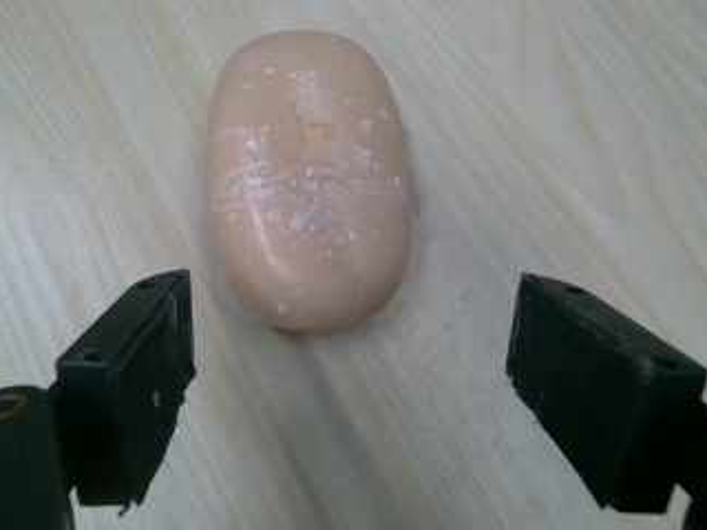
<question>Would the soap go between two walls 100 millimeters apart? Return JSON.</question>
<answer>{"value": true}</answer>
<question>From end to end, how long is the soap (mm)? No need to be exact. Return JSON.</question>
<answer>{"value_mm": 89}</answer>
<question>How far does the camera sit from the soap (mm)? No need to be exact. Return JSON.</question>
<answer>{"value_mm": 128}</answer>
